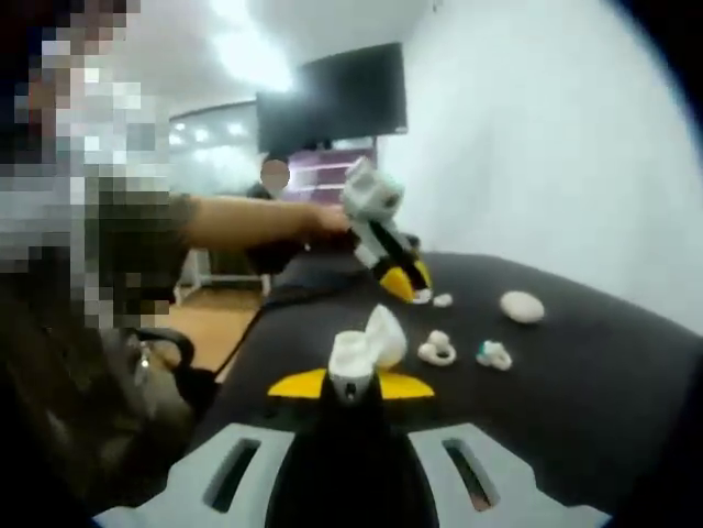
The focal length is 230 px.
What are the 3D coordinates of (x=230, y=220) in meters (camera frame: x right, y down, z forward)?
(-0.171, -0.064, 0.295)

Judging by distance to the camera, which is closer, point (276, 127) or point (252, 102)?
point (276, 127)

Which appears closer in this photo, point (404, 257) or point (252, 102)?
point (404, 257)

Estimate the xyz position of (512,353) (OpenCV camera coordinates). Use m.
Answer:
(0.137, 0.075, 0.154)

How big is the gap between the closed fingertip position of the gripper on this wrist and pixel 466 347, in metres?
0.099

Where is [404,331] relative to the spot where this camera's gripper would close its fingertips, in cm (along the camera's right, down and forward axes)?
(3.8, 0.6, 8.0)

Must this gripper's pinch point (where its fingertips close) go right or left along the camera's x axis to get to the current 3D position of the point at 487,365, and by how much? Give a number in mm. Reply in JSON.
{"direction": "right", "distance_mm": 92}

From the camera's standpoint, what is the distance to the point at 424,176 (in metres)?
1.203

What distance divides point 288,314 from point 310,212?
17.7cm

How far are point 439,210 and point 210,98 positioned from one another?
2.818m

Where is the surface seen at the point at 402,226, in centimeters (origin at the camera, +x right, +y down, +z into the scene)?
(36.0, -27.7, 159.5)

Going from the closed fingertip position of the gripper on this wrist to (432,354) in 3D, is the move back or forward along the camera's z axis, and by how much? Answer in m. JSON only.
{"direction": "forward", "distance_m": 0.028}

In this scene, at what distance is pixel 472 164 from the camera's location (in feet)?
2.607

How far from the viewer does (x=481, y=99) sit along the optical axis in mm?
639

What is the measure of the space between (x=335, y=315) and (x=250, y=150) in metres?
2.579

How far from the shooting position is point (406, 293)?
28.8 centimetres

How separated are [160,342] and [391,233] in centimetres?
51.3

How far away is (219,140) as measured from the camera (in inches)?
81.78

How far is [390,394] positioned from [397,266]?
23.0 cm

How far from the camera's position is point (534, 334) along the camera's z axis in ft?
0.583

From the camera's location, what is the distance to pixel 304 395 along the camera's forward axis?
0.079 m

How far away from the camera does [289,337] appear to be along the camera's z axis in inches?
7.56

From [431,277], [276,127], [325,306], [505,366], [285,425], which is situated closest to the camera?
[285,425]

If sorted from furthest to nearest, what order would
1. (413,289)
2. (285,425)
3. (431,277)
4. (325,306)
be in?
(431,277) → (413,289) → (325,306) → (285,425)

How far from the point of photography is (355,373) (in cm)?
9.7

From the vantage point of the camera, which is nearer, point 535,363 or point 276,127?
point 535,363

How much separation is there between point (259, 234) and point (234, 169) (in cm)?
241.4
